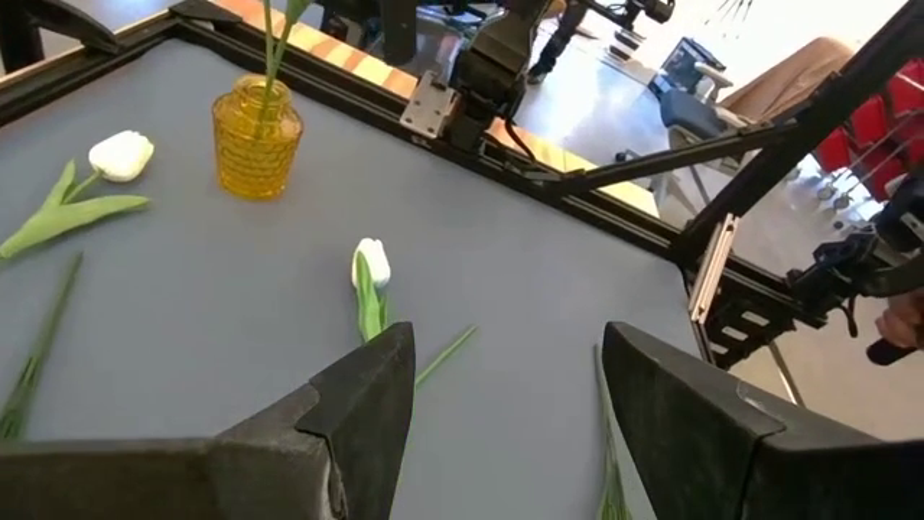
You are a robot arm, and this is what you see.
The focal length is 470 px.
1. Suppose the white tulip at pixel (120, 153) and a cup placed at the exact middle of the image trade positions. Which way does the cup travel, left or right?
Left
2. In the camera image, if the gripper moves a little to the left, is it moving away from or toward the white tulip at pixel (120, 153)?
Toward
